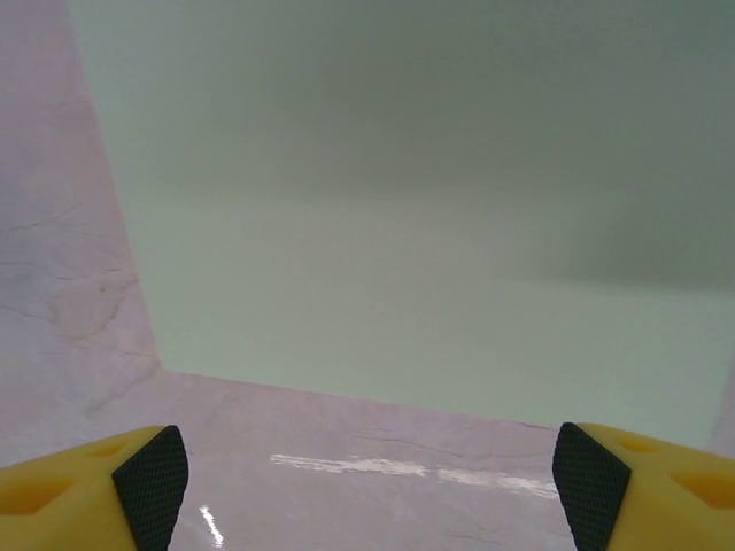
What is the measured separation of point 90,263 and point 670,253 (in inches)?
7.61

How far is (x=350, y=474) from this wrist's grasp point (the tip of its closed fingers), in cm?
9.3

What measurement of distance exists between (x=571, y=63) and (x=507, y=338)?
7.4cm

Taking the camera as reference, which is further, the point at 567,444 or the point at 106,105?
the point at 106,105

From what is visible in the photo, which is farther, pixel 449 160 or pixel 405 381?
pixel 405 381

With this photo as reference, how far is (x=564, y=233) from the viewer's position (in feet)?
0.387

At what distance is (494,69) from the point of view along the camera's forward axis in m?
0.108

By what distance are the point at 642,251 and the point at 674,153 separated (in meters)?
0.025

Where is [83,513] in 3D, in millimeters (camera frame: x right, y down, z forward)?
(-39, 33, 62)

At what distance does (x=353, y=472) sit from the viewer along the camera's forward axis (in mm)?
174

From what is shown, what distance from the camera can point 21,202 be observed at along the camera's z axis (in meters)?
0.173

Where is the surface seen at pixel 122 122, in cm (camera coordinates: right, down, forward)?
(-7.8, -5.0, 14.5)

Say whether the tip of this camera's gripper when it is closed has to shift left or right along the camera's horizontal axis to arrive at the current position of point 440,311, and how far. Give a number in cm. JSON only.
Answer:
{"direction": "right", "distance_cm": 2.2}

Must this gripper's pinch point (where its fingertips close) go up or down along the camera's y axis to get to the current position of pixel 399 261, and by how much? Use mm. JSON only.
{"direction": "up", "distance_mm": 40}

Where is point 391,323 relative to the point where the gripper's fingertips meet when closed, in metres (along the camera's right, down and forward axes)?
(0.008, -0.020, 0.051)

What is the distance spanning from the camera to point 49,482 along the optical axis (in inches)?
2.74

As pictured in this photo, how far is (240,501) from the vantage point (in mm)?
203

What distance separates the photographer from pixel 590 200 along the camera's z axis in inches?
4.45

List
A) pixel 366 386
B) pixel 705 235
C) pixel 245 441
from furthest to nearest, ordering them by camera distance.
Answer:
pixel 245 441 → pixel 366 386 → pixel 705 235

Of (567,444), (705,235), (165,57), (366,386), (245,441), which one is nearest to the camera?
(567,444)

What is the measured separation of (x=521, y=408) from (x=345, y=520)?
95 millimetres

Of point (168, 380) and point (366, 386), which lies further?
point (168, 380)

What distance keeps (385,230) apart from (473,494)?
10.1 centimetres

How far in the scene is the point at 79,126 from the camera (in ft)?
0.496

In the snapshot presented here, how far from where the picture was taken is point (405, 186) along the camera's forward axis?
0.126 metres

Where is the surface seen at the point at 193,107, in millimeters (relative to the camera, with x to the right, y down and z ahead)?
(-51, -51, 136)

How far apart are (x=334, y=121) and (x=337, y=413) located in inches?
4.01
